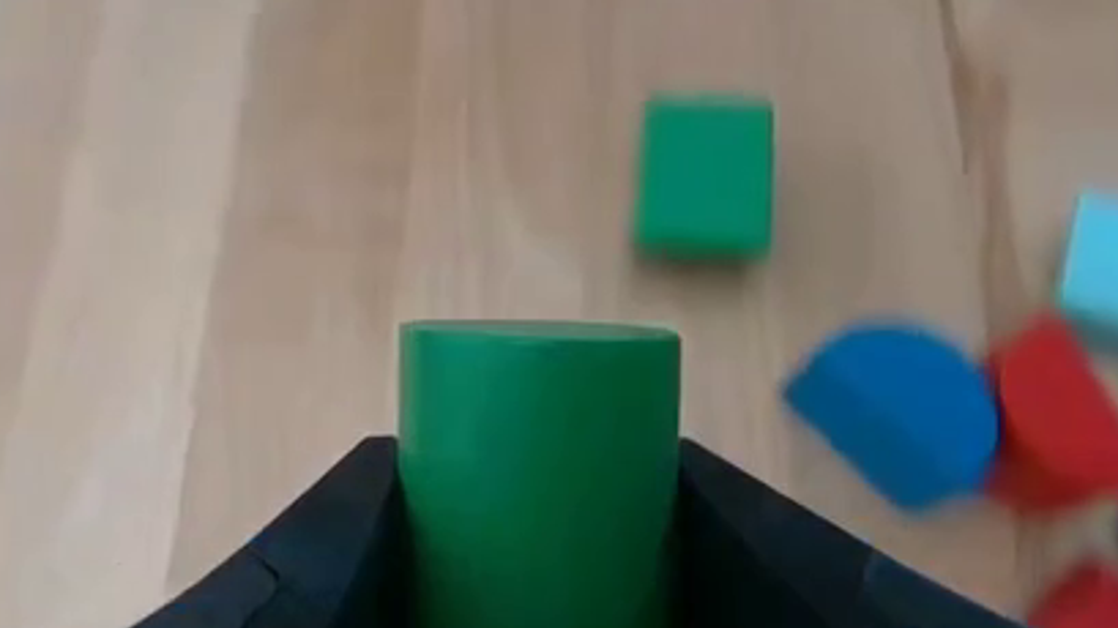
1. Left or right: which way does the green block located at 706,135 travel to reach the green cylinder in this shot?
left
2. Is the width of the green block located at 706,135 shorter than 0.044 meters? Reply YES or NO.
YES
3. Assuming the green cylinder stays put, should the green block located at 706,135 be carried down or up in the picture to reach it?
down
